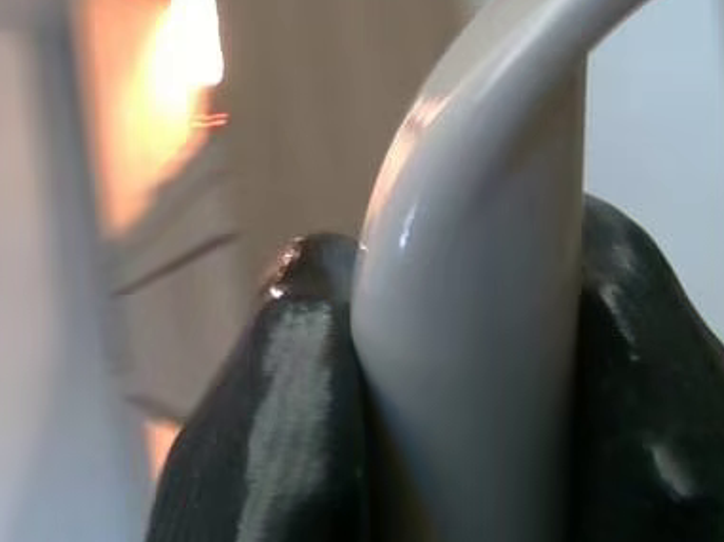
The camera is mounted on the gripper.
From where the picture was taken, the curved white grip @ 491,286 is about 6.2 cm away.
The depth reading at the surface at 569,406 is 6.8 cm.
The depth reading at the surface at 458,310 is 6.2 cm.
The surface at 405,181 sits 6.2 cm from the camera.
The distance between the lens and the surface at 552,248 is 6.3 cm.
